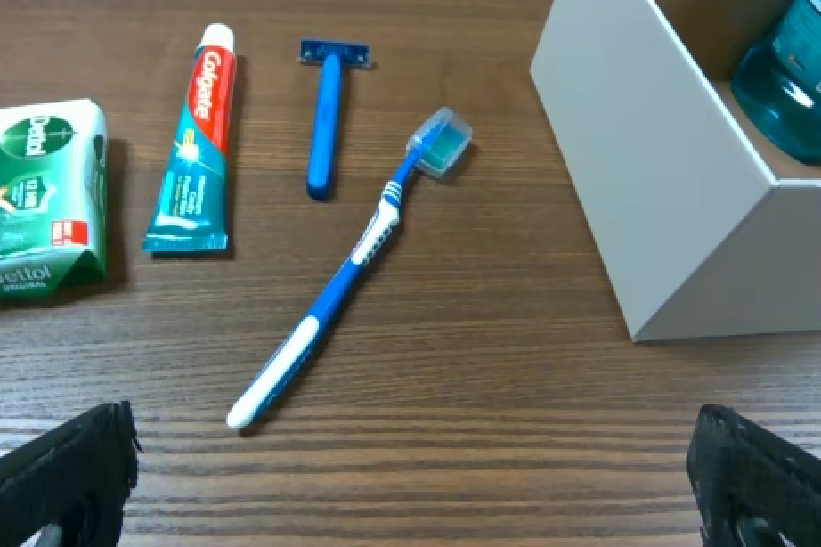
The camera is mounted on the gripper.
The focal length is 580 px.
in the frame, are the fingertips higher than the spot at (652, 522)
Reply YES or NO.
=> YES.
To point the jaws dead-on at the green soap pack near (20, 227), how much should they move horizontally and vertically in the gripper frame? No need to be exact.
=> Left 149 mm, down 23 mm.
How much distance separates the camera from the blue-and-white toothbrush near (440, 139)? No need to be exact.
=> 300 mm.
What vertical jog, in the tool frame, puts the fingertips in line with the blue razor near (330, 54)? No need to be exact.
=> Up 17 mm.
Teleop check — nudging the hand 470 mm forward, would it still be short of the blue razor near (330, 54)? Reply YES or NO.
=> NO.
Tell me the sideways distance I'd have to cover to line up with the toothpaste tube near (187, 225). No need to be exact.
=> Left 98 mm.
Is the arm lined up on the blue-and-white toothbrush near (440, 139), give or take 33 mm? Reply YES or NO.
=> YES.
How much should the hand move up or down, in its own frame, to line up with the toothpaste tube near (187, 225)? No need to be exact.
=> Down 35 mm.
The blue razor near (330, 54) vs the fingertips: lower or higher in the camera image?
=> Higher.
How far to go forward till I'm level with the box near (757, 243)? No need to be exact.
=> 104 mm.
